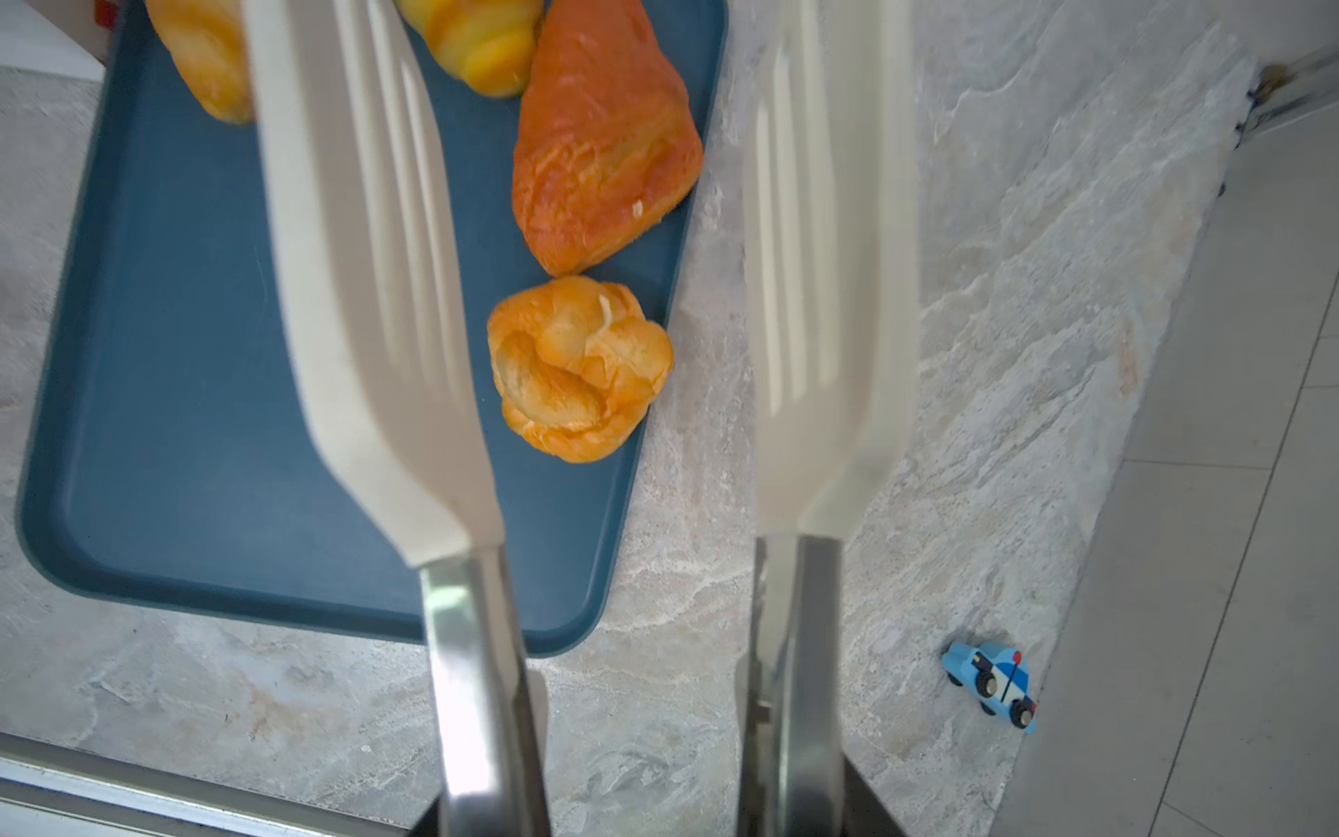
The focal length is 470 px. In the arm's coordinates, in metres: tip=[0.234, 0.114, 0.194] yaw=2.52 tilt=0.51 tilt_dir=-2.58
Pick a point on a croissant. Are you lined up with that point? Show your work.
Croissant: at (476, 33)
Spot straight below the gripper: (576, 546)
Offset right in the image ≈ -0.046 m
Offset up in the image ≈ 0.231 m
Image right, in the arm's axes = (cos(yaw), sin(yaw)) = (cos(2.52), sin(2.52)) = (-0.813, 0.582)
Image up, in the arm's axes = (-sin(yaw), cos(yaw)) = (-0.582, -0.813)
Move = offset right × image right + offset up × image up = -0.046 × (-0.813, 0.582) + 0.231 × (-0.582, -0.813) = (-0.097, -0.215) m
New position = tip + move = (0.234, 0.114) + (-0.097, -0.215) = (0.137, -0.101) m
Length of the move = √((-0.097)² + (-0.215)²) = 0.236 m
Lined up (within 0.02 m)? 0.236 ≥ 0.02, so no
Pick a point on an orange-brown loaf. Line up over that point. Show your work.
Orange-brown loaf: at (611, 144)
Spot straight below the gripper: (576, 546)
Offset right in the image ≈ 0.015 m
Offset up in the image ≈ 0.189 m
Image right, in the arm's axes = (cos(yaw), sin(yaw)) = (cos(2.52), sin(2.52)) = (-0.813, 0.582)
Image up, in the arm's axes = (-sin(yaw), cos(yaw)) = (-0.582, -0.813)
Move = offset right × image right + offset up × image up = 0.015 × (-0.813, 0.582) + 0.189 × (-0.582, -0.813) = (-0.122, -0.145) m
New position = tip + move = (0.234, 0.114) + (-0.122, -0.145) = (0.112, -0.031) m
Length of the move = √((-0.122)² + (-0.145)²) = 0.189 m
Lined up already (within 0.02 m)? 0.189 ≥ 0.02, so no
